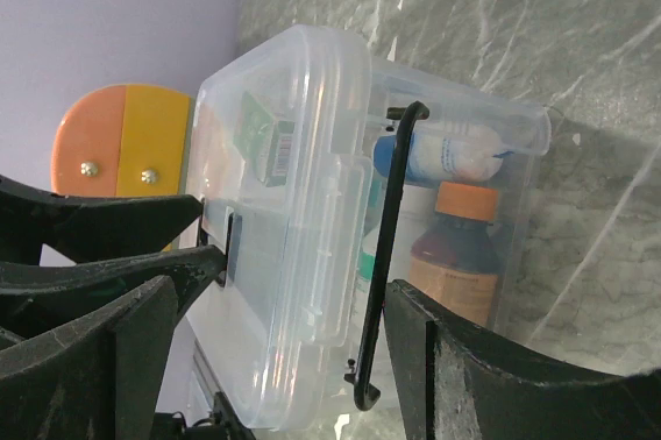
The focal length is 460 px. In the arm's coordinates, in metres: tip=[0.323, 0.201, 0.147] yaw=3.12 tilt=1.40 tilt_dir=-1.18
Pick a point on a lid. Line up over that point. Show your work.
Lid: pixel (463, 200)
Spot straight below the gripper: (572, 298)
Error right in the picture ≈ -0.025 m
Error up in the picture ≈ 0.048 m
Picture right, in the arm's axes = (cos(yaw), sin(yaw)) = (cos(3.12), sin(3.12)) = (-1.000, 0.022)
Picture up, in the arm's axes = (-sin(yaw), cos(yaw)) = (-0.022, -1.000)
Move = error right × picture right + error up × picture up = -0.025 × (-1.000, 0.022) + 0.048 × (-0.022, -1.000) = (0.024, -0.049) m
Target = tip + move = (0.323, 0.201) + (0.024, -0.049) = (0.347, 0.152) m
Length of the move = √(0.024² + (-0.049)²) = 0.055 m
Lined up already (within 0.02 m)? 0.055 ≥ 0.02, so no
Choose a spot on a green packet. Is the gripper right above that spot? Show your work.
Green packet: pixel (263, 136)
Spot straight below the gripper: (572, 298)
Error right in the picture ≈ -0.053 m
Error up in the picture ≈ 0.076 m
Picture right, in the arm's axes = (cos(yaw), sin(yaw)) = (cos(3.12), sin(3.12)) = (-1.000, 0.022)
Picture up, in the arm's axes = (-sin(yaw), cos(yaw)) = (-0.022, -1.000)
Move = error right × picture right + error up × picture up = -0.053 × (-1.000, 0.022) + 0.076 × (-0.022, -1.000) = (0.051, -0.077) m
Target = tip + move = (0.323, 0.201) + (0.051, -0.077) = (0.374, 0.124) m
Length of the move = √(0.051² + (-0.077)²) = 0.092 m
Lined up (within 0.02 m)? 0.092 ≥ 0.02, so no
